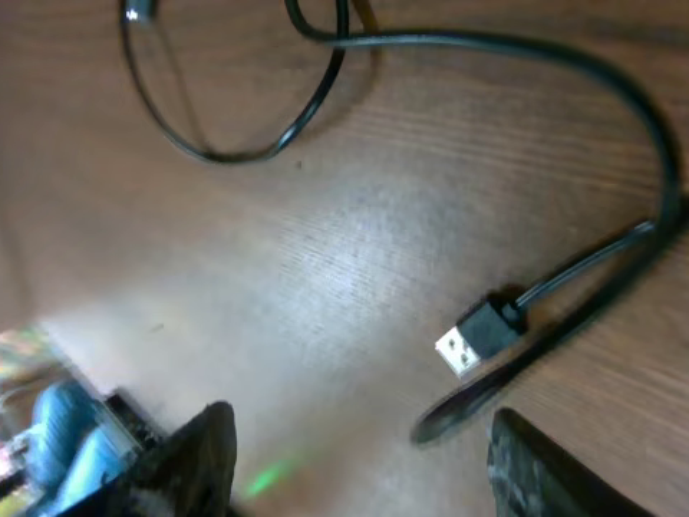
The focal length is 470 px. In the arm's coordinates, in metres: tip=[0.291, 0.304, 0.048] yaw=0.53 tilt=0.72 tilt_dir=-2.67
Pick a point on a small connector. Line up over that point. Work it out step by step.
Small connector: at (490, 329)
Where the gripper would land: (487, 329)
Offset right in the image ~ 0.001 m
Offset up in the image ~ 0.001 m
Image right, in the arm's axes = (cos(yaw), sin(yaw)) = (cos(0.53), sin(0.53)) = (0.863, 0.506)
Image up, in the arm's axes = (-sin(yaw), cos(yaw)) = (-0.506, 0.863)
Move = offset right * image right + offset up * image up = 0.001 * (0.863, 0.506) + 0.001 * (-0.506, 0.863) = (0.000, 0.001) m
Goal = tip + move = (0.291, 0.304) + (0.000, 0.001) = (0.291, 0.305) m
Distance to move = sqrt(0.000**2 + 0.001**2) = 0.001 m
Lined up already (within 0.02 m)? 0.001 < 0.02, so yes
